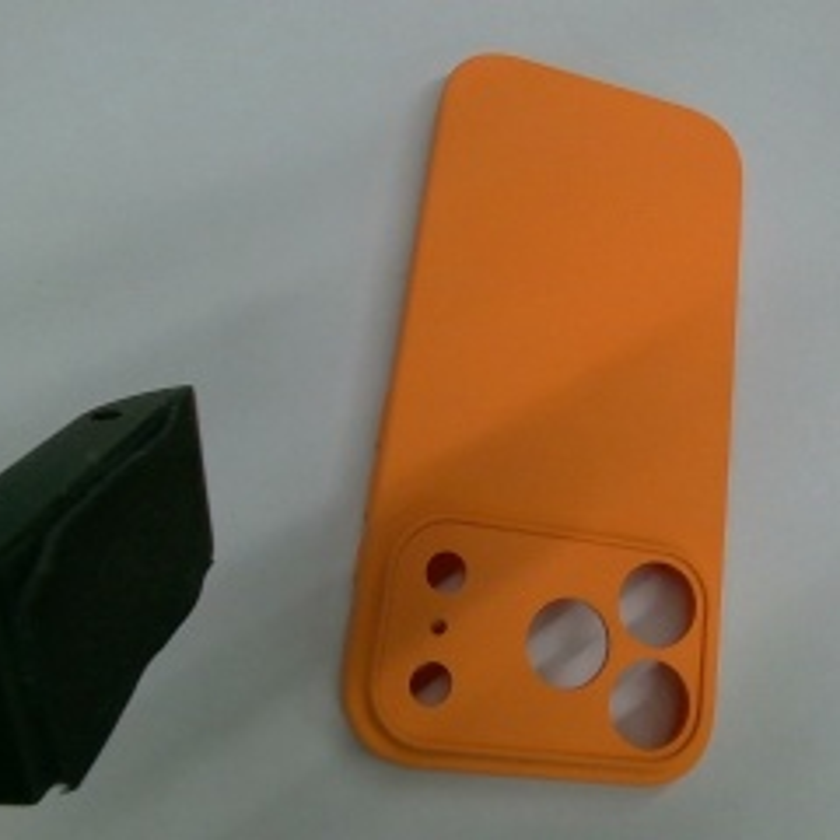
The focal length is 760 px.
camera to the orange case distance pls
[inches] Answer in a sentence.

That's 6.2 inches.

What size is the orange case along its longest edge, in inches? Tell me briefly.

Maybe 6.0 inches.

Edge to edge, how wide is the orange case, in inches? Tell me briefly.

3.0 inches or so.

